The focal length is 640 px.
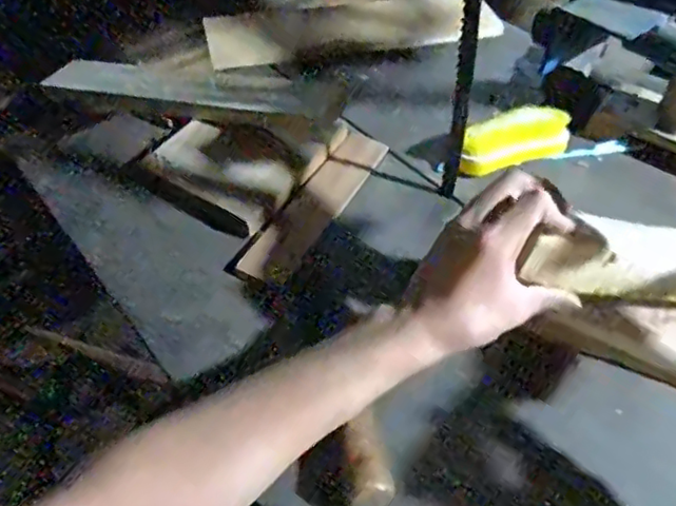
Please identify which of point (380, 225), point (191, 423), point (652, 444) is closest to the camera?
point (191, 423)

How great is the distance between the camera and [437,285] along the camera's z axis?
0.44m

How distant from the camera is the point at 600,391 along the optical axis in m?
0.51

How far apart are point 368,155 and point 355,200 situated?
2.62 inches

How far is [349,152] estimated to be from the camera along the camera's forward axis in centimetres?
67.3

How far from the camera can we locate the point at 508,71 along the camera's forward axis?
79.7 cm

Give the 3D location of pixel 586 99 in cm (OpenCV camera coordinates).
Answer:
(29.3, -18.2, 75.1)

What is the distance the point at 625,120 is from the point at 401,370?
0.43 meters

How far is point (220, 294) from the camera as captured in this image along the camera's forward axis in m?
0.56

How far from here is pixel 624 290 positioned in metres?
0.48

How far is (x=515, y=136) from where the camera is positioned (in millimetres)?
652

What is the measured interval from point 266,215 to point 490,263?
25.0 centimetres

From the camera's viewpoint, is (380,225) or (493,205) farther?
(380,225)

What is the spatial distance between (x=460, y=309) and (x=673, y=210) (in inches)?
13.84

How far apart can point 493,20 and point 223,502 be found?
690mm

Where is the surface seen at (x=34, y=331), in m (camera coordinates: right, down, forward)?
(-0.176, 0.045, 0.367)

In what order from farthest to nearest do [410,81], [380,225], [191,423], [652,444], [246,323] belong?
[410,81], [380,225], [246,323], [652,444], [191,423]

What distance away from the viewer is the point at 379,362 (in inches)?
17.40

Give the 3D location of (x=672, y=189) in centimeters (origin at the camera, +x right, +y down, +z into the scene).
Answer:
(34.4, -6.7, 66.7)

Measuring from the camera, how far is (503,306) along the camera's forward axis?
1.450 feet

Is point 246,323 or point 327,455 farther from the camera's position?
point 246,323

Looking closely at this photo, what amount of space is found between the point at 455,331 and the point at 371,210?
0.706 ft

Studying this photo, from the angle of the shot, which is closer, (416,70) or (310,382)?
(310,382)
